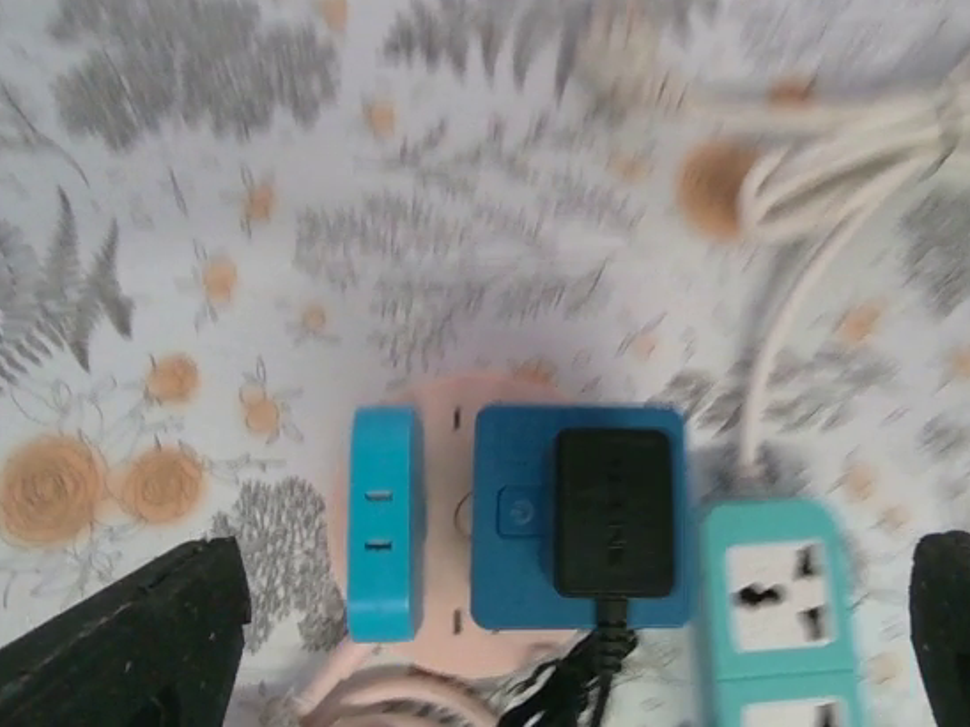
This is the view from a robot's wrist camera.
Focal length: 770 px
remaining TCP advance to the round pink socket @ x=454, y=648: 10.5 centimeters
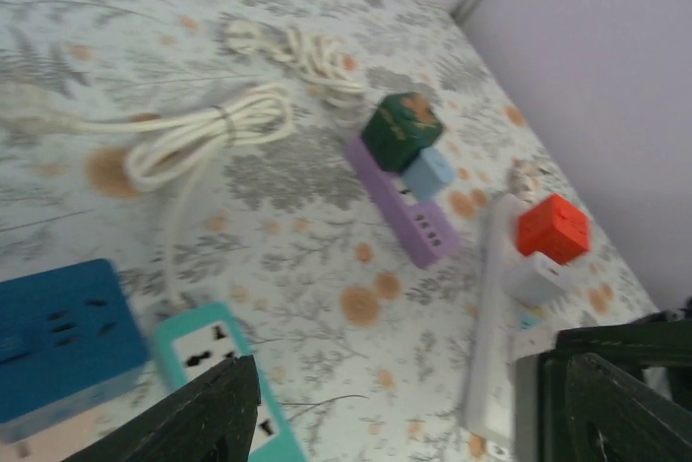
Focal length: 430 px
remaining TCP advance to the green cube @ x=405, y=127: 33.3 centimeters
